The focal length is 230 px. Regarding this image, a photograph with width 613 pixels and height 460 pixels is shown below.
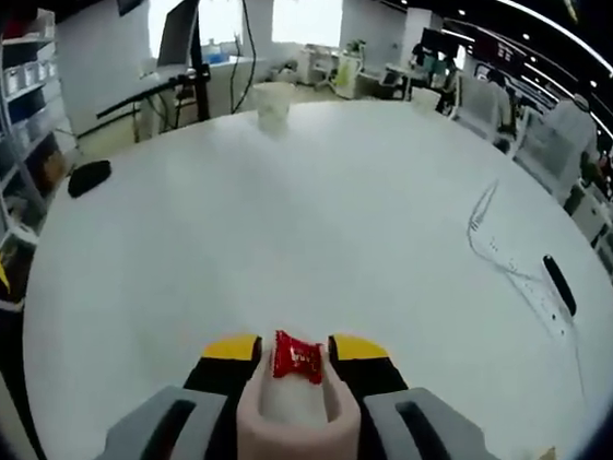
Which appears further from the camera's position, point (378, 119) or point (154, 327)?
point (378, 119)

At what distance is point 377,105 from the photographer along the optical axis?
618 millimetres

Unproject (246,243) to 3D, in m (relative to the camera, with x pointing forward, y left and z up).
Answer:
(0.216, 0.057, -0.013)

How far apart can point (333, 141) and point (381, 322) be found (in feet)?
1.03

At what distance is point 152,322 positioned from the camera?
14.9 centimetres

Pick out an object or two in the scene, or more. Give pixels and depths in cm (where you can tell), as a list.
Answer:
- white paper cup [269,105]: 37.2 cm
- black pen [558,284]
- red wrapped candy [297,358]: 13.7 cm

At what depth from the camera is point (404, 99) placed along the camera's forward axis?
3048mm

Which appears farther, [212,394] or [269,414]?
[269,414]

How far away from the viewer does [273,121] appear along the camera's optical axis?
15.50 inches

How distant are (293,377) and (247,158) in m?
0.29

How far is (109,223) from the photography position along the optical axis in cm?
21.6

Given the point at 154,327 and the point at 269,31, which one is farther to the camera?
the point at 269,31

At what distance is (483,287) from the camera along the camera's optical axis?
0.639ft

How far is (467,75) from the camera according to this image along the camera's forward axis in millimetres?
1146

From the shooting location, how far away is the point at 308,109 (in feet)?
1.66

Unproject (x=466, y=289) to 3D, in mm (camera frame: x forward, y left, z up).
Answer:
(194, -167, -61)

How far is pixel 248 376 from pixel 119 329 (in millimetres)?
160

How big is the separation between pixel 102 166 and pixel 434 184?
1.851 feet
